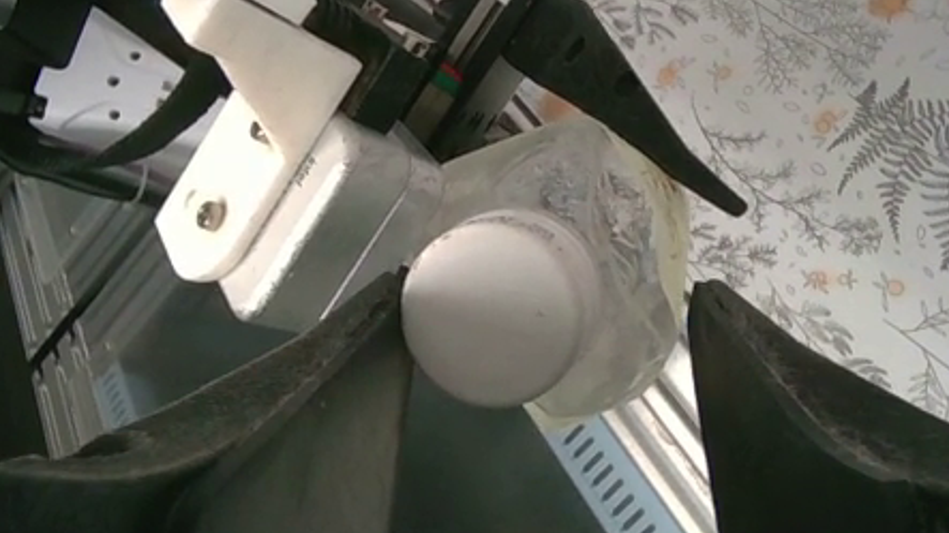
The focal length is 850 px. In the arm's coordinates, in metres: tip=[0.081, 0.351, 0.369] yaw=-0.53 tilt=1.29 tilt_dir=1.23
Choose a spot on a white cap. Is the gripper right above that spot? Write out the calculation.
White cap: pixel (491, 311)
Going straight down, the gripper lands at: (551, 293)
Gap right in the image ~ 0.003 m
Gap up in the image ~ -0.007 m
Image right, in the arm's axes = (cos(yaw), sin(yaw)) = (cos(-0.53), sin(-0.53)) = (0.863, -0.506)
Image up, in the arm's axes = (-sin(yaw), cos(yaw)) = (0.506, 0.863)
Move = gap right * image right + gap up * image up = 0.003 * (0.863, -0.506) + (-0.007) * (0.506, 0.863) = (-0.001, -0.008) m
New position = tip + move = (0.081, 0.351) + (-0.001, -0.008) = (0.080, 0.343) m
Length of the move = sqrt((-0.001)**2 + (-0.008)**2) = 0.008 m
Lined up (within 0.02 m)? 0.008 < 0.02, so yes
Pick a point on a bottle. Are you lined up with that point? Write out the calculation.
Bottle: pixel (611, 236)
Going straight down, the gripper lands at: (551, 293)
Gap right in the image ~ 0.004 m
Gap up in the image ~ 0.014 m
Image right, in the arm's axes = (cos(yaw), sin(yaw)) = (cos(-0.53), sin(-0.53)) = (0.863, -0.506)
Image up, in the arm's axes = (-sin(yaw), cos(yaw)) = (0.506, 0.863)
Move = gap right * image right + gap up * image up = 0.004 * (0.863, -0.506) + 0.014 * (0.506, 0.863) = (0.011, 0.010) m
New position = tip + move = (0.081, 0.351) + (0.011, 0.010) = (0.092, 0.361) m
Length of the move = sqrt(0.011**2 + 0.010**2) = 0.015 m
Lined up (within 0.02 m)? 0.015 < 0.02, so yes
